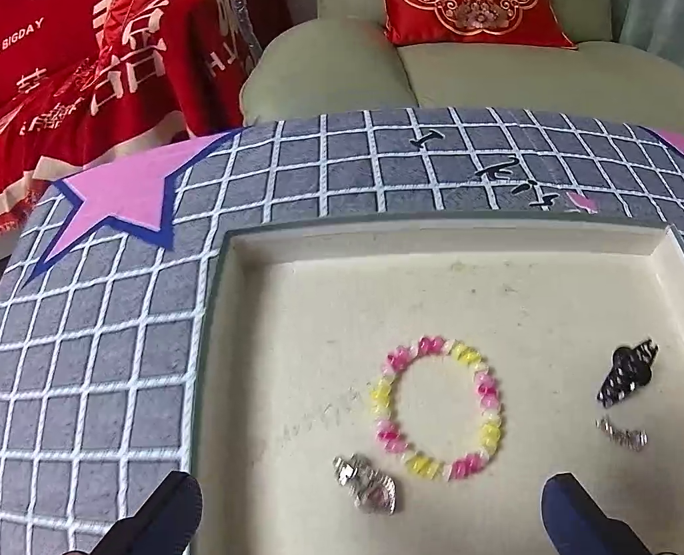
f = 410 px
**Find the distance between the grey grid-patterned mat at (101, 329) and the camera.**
24.3 cm

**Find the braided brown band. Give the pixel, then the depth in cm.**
braided brown band not found

